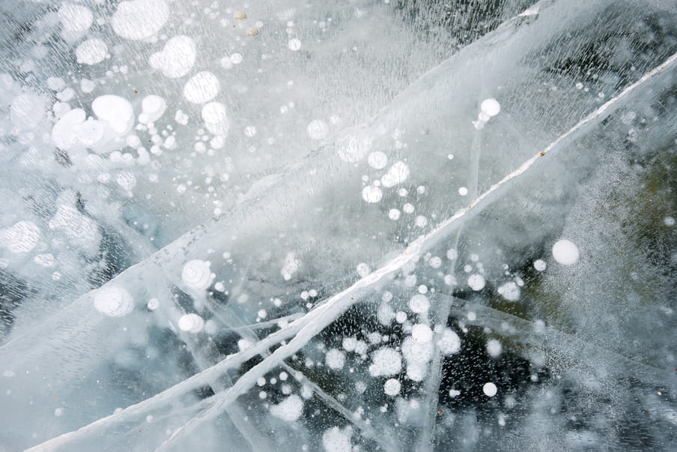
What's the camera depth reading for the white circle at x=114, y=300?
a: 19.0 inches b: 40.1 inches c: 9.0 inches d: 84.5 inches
b
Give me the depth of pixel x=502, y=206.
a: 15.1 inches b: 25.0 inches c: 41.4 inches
c
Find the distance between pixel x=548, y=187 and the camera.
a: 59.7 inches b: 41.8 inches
b
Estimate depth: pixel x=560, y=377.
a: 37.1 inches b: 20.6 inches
a
